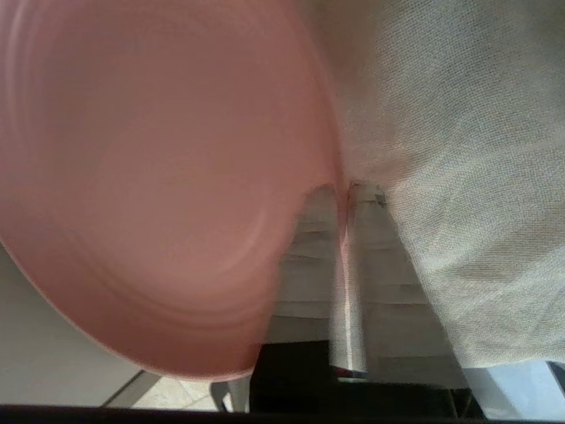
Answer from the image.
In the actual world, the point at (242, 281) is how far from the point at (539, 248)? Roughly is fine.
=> 5 in
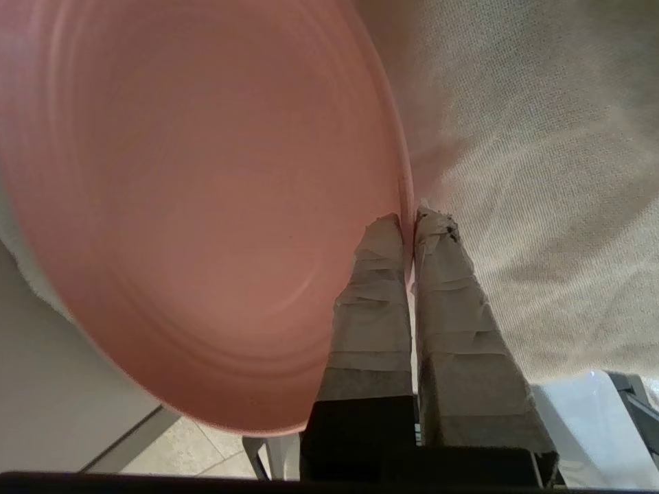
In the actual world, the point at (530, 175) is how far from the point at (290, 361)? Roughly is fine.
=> 5 in
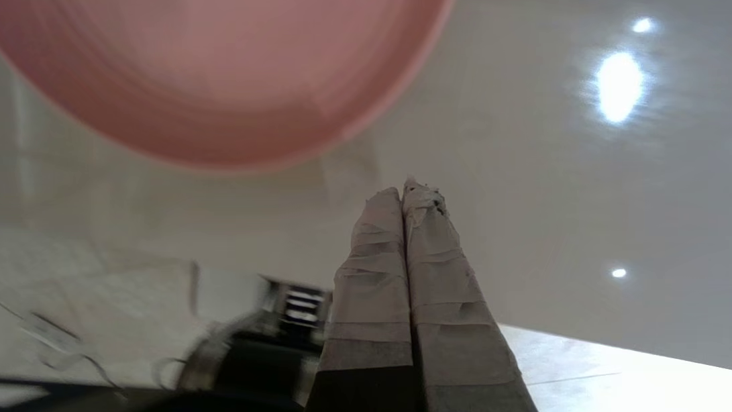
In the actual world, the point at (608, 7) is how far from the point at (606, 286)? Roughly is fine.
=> 5 in
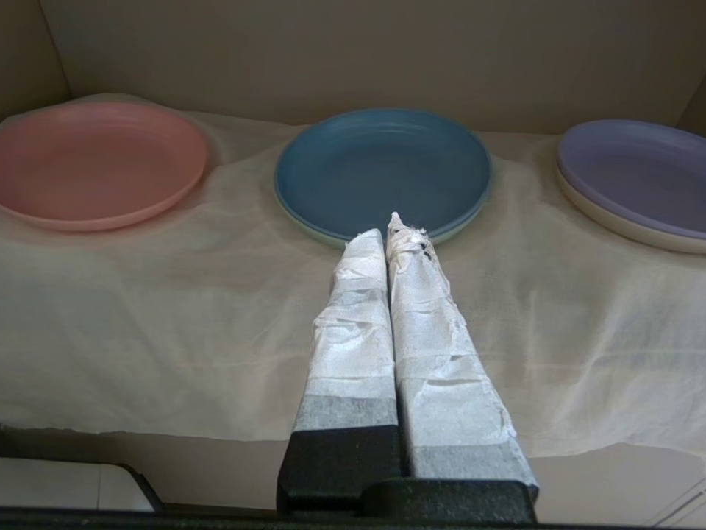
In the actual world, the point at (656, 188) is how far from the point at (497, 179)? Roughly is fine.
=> 6 in
